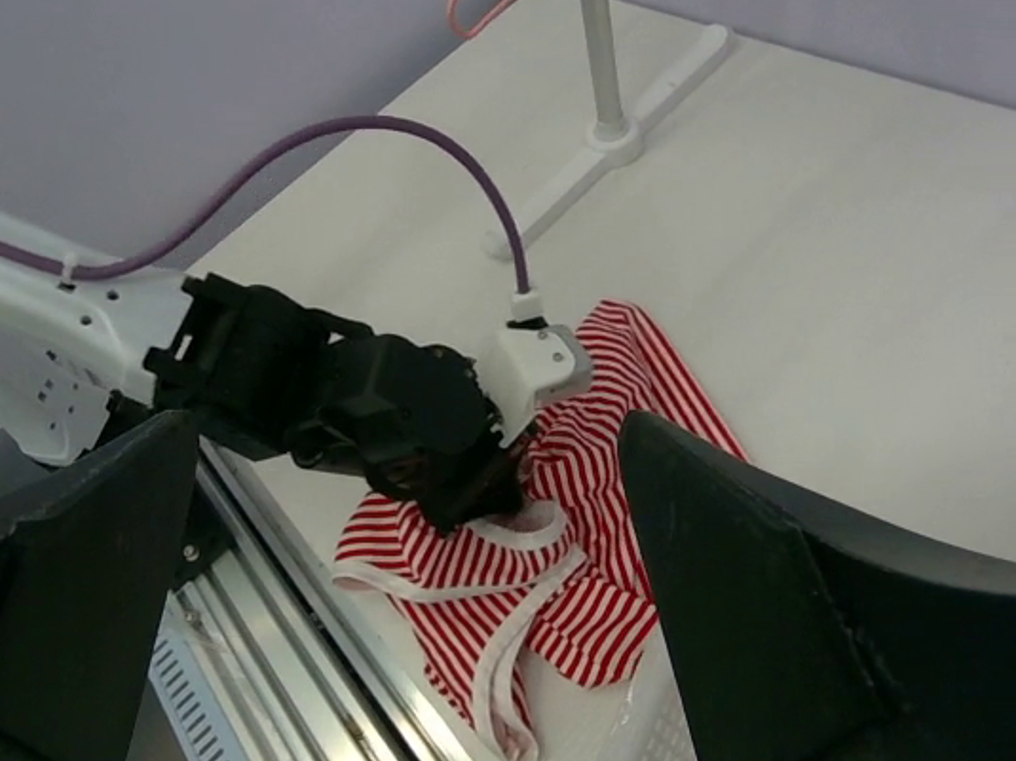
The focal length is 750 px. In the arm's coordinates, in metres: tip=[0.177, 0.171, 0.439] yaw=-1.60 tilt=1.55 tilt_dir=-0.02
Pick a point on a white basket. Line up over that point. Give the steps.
White basket: at (650, 739)
Where the gripper would land: (617, 727)
Gap right in the picture ≈ 0.015 m
Gap up in the picture ≈ -0.006 m
Picture right, in the arm's axes = (cos(yaw), sin(yaw)) = (cos(-1.60), sin(-1.60)) = (-0.029, -1.000)
Picture up, in the arm's axes = (-sin(yaw), cos(yaw)) = (1.000, -0.029)
Move = gap right × picture right + gap up × picture up = 0.015 × (-0.029, -1.000) + (-0.006) × (1.000, -0.029) = (-0.006, -0.015) m
New position = tip + move = (0.177, 0.171) + (-0.006, -0.015) = (0.171, 0.156) m
Distance to move = √((-0.006)² + (-0.015)²) = 0.016 m
Lined up before moving (within 0.02 m)? 0.016 < 0.02, so yes
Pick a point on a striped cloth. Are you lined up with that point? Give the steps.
Striped cloth: at (549, 581)
Where the gripper would land: (617, 727)
Gap right in the picture ≈ -0.039 m
Gap up in the picture ≈ 0.110 m
Picture right, in the arm's axes = (cos(yaw), sin(yaw)) = (cos(-1.60), sin(-1.60)) = (-0.029, -1.000)
Picture up, in the arm's axes = (-sin(yaw), cos(yaw)) = (1.000, -0.029)
Move = gap right × picture right + gap up × picture up = -0.039 × (-0.029, -1.000) + 0.110 × (1.000, -0.029) = (0.111, 0.036) m
New position = tip + move = (0.177, 0.171) + (0.111, 0.036) = (0.288, 0.207) m
Distance to move = √(0.111² + 0.036²) = 0.117 m
Lined up (within 0.02 m)? 0.117 ≥ 0.02, so no
